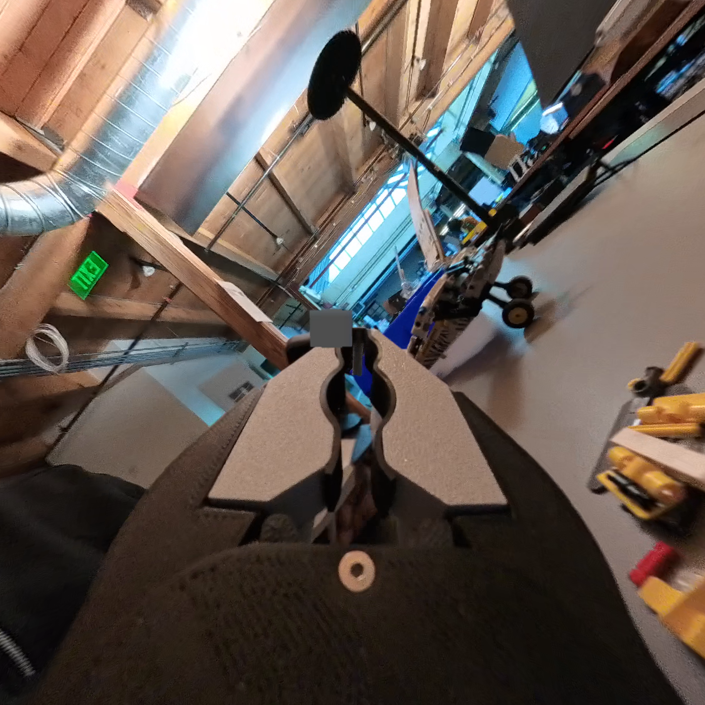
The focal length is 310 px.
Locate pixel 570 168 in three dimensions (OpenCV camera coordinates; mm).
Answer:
(1910, -1595, 2691)

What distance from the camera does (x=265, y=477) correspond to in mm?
69

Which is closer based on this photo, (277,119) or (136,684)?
(136,684)

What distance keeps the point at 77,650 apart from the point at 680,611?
0.13 m

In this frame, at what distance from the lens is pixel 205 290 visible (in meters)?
2.17

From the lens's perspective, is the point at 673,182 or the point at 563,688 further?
the point at 673,182

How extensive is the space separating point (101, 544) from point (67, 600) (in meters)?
0.06

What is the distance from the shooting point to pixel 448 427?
8.1 cm

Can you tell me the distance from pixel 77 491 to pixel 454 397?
43.8cm

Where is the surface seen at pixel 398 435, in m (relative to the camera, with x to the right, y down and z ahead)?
(0.012, 0.021, 0.079)

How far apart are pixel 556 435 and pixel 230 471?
0.561 ft

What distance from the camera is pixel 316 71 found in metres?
1.54

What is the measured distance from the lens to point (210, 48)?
187.7cm

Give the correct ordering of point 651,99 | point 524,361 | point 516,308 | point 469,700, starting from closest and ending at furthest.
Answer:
1. point 469,700
2. point 524,361
3. point 516,308
4. point 651,99

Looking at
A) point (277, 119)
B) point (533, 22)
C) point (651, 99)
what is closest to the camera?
point (533, 22)

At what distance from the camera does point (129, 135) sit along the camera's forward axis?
5.994 ft

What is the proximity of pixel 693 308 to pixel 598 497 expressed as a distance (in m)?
0.11

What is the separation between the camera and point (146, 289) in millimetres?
4046

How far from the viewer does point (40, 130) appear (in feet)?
7.00

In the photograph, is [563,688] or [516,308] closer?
[563,688]

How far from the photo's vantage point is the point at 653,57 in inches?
54.01

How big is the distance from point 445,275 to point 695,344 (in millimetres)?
242

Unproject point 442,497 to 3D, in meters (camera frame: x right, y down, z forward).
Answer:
(0.019, 0.030, 0.064)
